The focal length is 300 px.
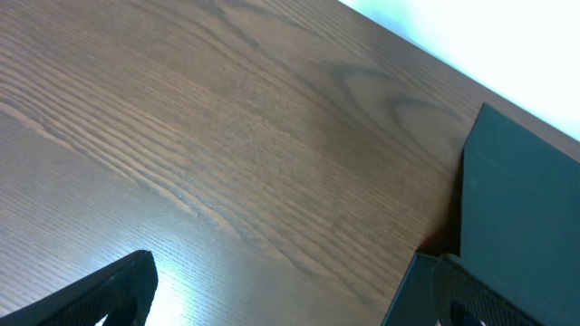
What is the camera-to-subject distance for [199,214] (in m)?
0.350

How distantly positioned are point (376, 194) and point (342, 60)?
189 millimetres

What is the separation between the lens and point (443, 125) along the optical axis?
0.412 meters

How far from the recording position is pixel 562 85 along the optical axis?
391 mm

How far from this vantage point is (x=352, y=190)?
380 millimetres

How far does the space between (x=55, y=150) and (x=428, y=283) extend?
454mm

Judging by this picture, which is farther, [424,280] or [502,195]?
[502,195]

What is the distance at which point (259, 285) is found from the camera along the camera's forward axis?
0.347m

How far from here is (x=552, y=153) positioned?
428 mm

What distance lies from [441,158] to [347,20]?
0.772ft

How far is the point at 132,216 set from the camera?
0.339 m

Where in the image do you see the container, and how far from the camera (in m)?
(525, 208), 0.383 m

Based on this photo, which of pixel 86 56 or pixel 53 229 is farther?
pixel 86 56

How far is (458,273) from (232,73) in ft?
1.170

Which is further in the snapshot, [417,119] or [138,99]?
[417,119]

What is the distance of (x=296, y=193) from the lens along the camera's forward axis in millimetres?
369

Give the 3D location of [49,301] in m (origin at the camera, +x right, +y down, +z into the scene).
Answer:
(-0.051, 0.029, 0.061)

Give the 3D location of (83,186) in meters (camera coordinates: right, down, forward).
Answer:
(-0.241, 0.026, 0.337)
